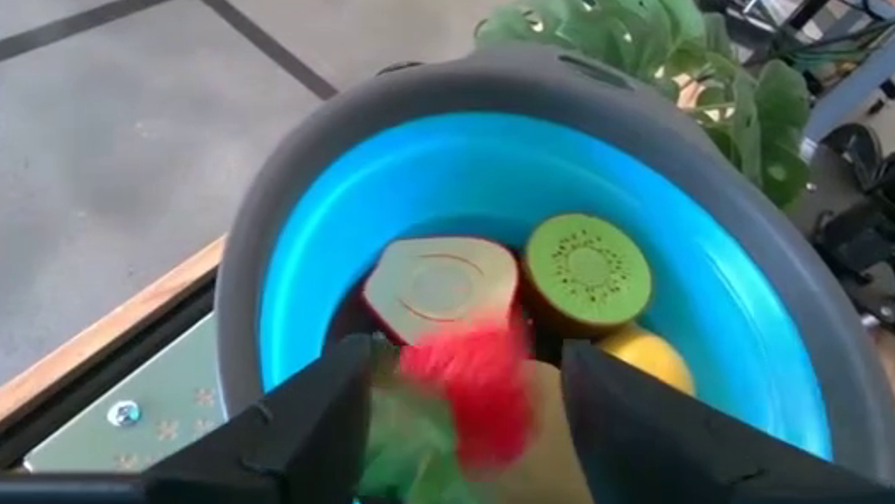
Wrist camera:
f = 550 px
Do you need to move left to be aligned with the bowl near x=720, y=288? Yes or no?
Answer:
No
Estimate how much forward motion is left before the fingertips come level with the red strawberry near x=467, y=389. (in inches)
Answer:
Roughly 1.3 in.
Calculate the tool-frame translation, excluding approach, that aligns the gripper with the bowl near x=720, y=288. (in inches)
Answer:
4.2 in right, 0.8 in down.
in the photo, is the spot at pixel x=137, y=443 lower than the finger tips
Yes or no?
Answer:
Yes.
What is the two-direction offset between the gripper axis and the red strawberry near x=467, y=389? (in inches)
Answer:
0.1 in right, 1.0 in down.
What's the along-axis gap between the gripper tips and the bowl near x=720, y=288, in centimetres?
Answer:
Roughly 10.0 cm.
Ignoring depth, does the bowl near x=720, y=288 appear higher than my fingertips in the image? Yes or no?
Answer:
Yes.
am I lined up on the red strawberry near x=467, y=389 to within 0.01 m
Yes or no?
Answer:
No
